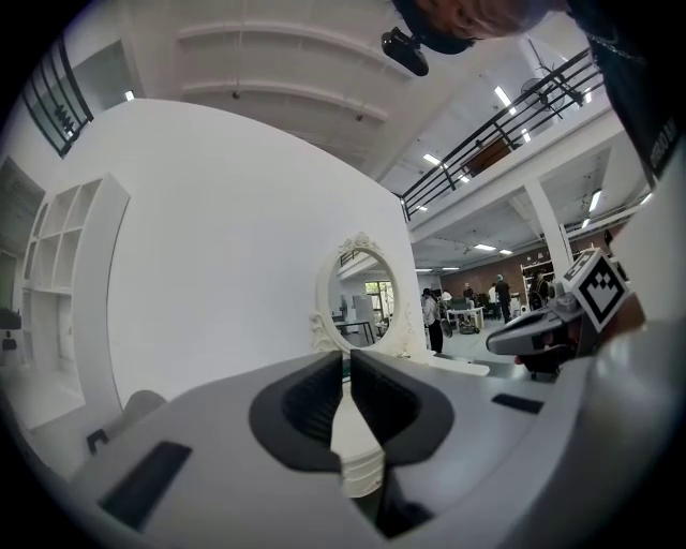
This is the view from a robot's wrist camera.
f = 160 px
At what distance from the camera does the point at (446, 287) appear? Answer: 5.66 m
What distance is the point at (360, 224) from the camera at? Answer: 1.03 m
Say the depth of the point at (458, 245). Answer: 4.14 m
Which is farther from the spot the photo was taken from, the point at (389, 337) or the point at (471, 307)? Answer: the point at (471, 307)
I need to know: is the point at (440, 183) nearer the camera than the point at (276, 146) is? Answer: no
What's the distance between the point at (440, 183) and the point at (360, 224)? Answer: 3.17 m
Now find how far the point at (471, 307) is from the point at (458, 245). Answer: 2.65 m
